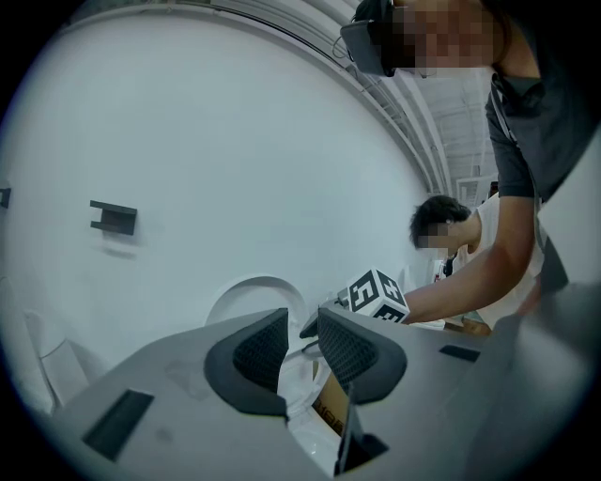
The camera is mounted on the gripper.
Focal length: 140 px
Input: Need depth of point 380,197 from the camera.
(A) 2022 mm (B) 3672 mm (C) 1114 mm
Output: (C)
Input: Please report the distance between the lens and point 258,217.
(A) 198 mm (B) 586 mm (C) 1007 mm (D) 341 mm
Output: (B)
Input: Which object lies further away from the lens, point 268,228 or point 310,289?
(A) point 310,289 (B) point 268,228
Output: (A)
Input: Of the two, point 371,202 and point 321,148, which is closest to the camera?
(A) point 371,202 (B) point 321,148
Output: (B)
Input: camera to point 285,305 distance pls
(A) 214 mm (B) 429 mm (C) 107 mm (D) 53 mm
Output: (B)
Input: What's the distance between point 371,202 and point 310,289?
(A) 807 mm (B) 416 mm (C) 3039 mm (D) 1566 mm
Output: (A)
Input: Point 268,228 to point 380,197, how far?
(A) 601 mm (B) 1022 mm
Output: (B)
